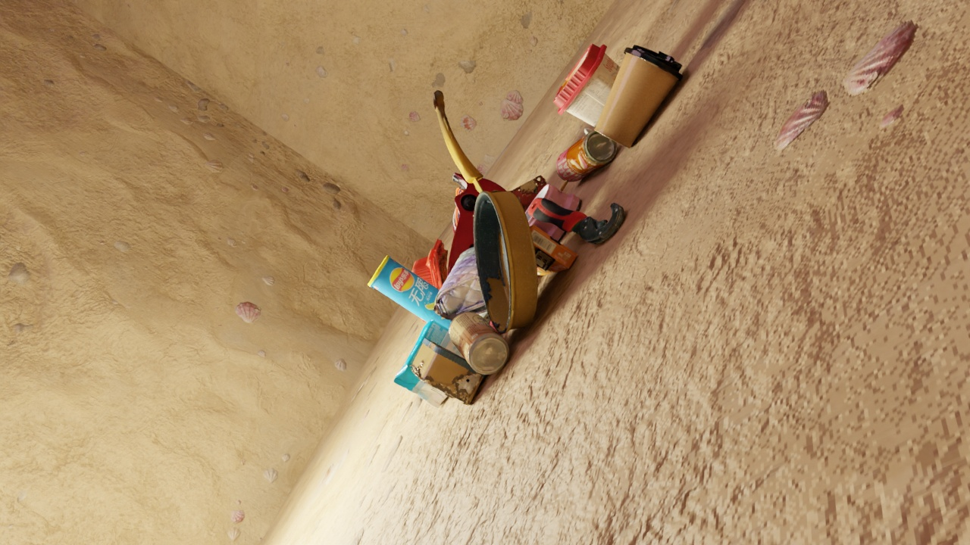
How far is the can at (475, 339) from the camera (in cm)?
97.8
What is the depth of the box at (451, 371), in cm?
105.4
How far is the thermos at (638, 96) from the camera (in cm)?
102.1
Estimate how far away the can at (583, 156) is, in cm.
116.2
